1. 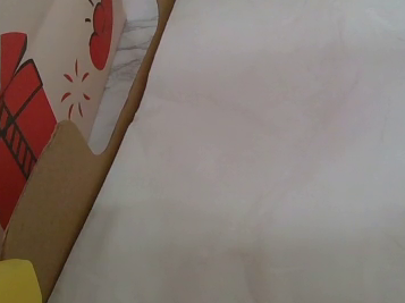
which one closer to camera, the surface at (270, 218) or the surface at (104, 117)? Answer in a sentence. Looking at the surface at (270, 218) and the surface at (104, 117), the camera sits closer to the surface at (270, 218).
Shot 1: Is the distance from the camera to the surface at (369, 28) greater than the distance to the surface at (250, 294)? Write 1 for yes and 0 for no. 1
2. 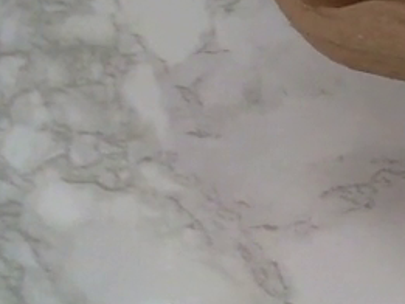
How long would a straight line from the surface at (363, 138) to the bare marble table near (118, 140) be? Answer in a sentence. The Euclidean distance from the surface at (363, 138) to the bare marble table near (118, 140) measures 0.119 m.
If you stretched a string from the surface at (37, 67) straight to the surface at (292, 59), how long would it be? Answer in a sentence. The Euclidean distance from the surface at (37, 67) to the surface at (292, 59) measures 0.143 m.
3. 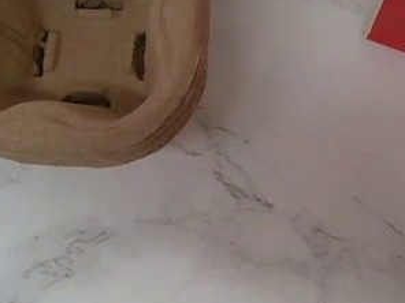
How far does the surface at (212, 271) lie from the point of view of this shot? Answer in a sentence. The z-distance from the camera to the surface at (212, 271) is 0.228 m.
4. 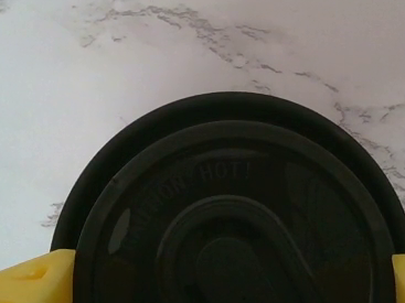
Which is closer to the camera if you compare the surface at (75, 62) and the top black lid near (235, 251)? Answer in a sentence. Measured from the camera, the closer of the surface at (75, 62) and the top black lid near (235, 251) is the top black lid near (235, 251).
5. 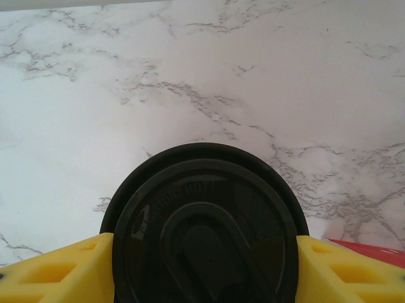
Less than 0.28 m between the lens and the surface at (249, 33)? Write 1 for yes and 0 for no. 1
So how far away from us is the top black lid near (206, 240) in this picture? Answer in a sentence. The top black lid near (206, 240) lies at roughly 0.090 m from the camera.
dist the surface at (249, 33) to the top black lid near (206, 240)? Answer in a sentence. The 3D distance between the surface at (249, 33) and the top black lid near (206, 240) comes to 0.169 m.
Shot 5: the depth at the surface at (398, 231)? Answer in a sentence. The z-distance from the camera to the surface at (398, 231) is 0.167 m.
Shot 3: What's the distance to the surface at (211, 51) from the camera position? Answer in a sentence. From the lens, the surface at (211, 51) is about 0.251 m away.
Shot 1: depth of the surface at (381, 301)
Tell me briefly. The surface at (381, 301) sits 0.126 m from the camera.
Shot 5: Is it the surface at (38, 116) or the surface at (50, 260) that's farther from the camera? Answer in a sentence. In terms of distance to the camera, between the surface at (38, 116) and the surface at (50, 260) the larger belongs to the surface at (38, 116).
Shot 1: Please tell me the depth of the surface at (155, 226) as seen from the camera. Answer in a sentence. The picture puts the surface at (155, 226) at a depth of 0.147 m.
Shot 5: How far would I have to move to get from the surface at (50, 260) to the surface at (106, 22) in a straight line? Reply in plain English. Straight-line distance, the surface at (50, 260) to the surface at (106, 22): 0.199 m.
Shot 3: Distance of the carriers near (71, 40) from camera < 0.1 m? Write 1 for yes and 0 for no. 0
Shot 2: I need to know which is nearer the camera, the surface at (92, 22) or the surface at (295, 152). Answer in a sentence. Between the surface at (92, 22) and the surface at (295, 152), the one that comes first in depth is the surface at (295, 152).
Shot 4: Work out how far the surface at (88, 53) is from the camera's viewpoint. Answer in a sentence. Relative to the camera, the surface at (88, 53) sits at a depth of 0.205 m.
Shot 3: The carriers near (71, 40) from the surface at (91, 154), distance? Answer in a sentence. The carriers near (71, 40) and the surface at (91, 154) sit about 0.075 m from each other.
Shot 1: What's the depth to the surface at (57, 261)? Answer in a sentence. The camera is separated from the surface at (57, 261) by 0.140 m.
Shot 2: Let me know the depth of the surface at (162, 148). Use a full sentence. The distance between the camera and the surface at (162, 148) comes out to 0.286 m.
